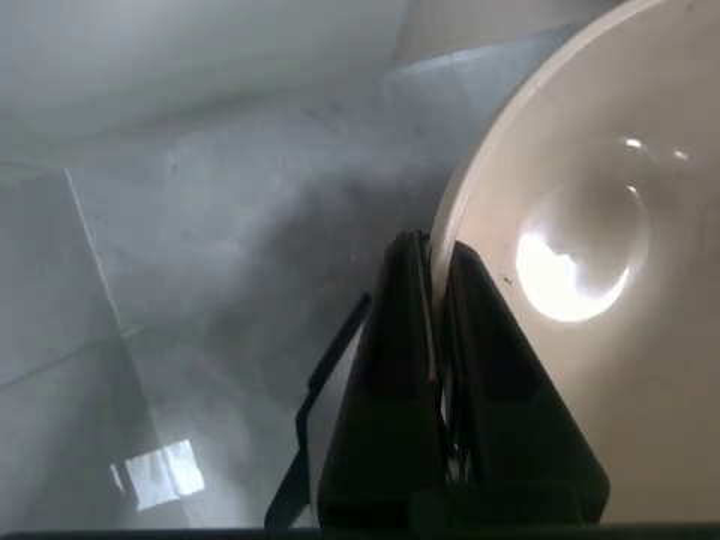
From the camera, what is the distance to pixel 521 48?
70.3cm

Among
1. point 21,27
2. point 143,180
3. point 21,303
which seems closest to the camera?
point 21,27

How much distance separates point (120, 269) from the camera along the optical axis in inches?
27.23

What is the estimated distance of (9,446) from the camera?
0.45 metres

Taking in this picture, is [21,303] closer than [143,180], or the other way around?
[21,303]

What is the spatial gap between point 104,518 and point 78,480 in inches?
2.36

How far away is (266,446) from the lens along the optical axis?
2.394 ft

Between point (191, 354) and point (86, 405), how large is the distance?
0.16m

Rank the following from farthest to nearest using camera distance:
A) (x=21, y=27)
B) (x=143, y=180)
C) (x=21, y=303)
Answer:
(x=143, y=180), (x=21, y=303), (x=21, y=27)

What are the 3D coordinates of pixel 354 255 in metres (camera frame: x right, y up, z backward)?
(-0.006, 0.021, -0.710)

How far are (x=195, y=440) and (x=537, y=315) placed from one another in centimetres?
66.5

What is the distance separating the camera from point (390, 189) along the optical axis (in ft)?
2.32

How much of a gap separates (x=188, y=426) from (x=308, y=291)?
26.1cm

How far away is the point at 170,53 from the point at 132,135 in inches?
8.06

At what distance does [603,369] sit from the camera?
0.17m

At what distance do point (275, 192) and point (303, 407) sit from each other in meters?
0.31

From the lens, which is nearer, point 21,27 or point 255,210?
point 21,27

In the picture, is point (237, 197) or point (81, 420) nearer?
point (81, 420)

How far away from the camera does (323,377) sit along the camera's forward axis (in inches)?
20.28

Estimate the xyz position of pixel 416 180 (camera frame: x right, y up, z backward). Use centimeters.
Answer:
(8.3, 12.9, -70.7)

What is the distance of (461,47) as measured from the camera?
0.59 m

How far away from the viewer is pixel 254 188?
69.4 centimetres

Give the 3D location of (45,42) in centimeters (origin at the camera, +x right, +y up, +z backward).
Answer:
(-18.0, 13.0, -29.2)
